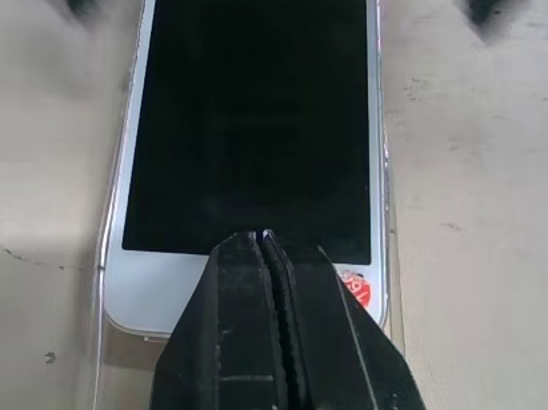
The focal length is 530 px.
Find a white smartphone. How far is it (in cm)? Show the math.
Location: (223, 139)
Edge pixels: (124, 121), (380, 121)
Apparent span = 380 − 124 = 256 px
Actual span ≈ 5.5 cm
Distance = focal length × actual span ÷ apparent span = 530 × 5.5 ÷ 256 = 11.4 cm
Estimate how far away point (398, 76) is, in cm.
12.6
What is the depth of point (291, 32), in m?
0.119
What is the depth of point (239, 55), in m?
0.118
